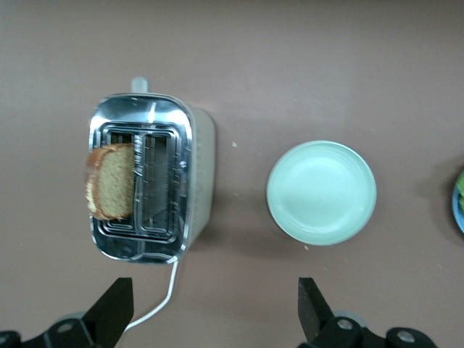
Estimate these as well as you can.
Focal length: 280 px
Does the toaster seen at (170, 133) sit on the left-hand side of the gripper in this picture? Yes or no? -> yes
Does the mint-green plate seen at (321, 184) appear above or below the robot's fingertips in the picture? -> above
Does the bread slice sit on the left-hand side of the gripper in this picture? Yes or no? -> yes
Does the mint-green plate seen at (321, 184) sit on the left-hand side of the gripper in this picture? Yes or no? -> no
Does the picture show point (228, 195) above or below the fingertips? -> above
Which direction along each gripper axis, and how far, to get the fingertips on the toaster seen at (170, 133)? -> 0.079 m left, then 0.102 m up, then 0.232 m forward
